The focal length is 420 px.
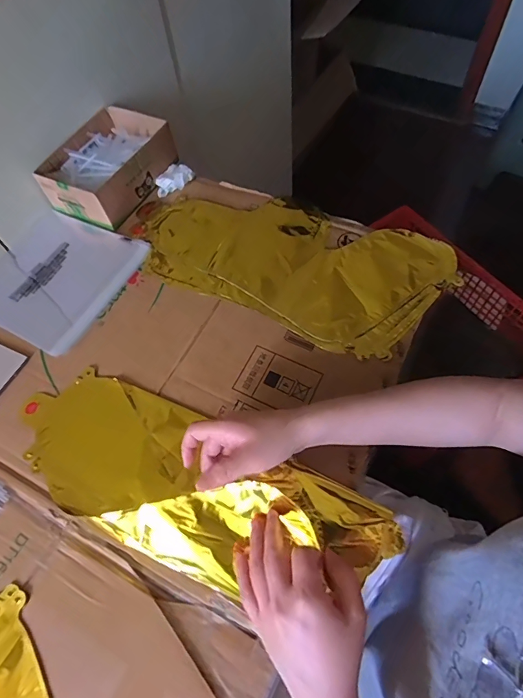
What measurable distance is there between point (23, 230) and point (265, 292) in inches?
16.02

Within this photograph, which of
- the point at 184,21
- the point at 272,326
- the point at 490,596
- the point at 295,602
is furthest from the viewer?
the point at 184,21

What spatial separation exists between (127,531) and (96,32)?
2.573 ft

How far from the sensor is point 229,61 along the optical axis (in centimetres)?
112.3

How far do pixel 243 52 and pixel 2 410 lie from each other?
43.15 inches

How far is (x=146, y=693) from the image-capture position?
0.364 metres

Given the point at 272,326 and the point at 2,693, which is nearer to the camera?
the point at 2,693

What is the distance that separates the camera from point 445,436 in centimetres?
41.1

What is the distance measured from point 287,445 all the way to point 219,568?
139 millimetres

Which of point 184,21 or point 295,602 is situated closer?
point 295,602

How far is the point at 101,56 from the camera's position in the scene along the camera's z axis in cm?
73.3

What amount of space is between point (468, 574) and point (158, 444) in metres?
0.314

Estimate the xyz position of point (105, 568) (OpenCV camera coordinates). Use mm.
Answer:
(-155, 218, 415)

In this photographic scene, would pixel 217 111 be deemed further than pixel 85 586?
Yes

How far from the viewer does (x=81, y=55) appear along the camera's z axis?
720 mm

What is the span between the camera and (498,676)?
24.6 centimetres

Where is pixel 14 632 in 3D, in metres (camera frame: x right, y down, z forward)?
(-0.231, 0.265, 0.390)

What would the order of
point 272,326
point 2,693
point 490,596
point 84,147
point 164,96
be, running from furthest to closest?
point 164,96 → point 84,147 → point 272,326 → point 2,693 → point 490,596

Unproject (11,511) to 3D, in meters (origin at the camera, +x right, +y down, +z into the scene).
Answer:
(-0.266, 0.172, 0.444)

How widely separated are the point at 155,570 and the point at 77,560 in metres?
0.079

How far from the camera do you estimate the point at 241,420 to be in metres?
0.382

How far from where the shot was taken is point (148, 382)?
0.507 m

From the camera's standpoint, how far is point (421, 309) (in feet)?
1.782
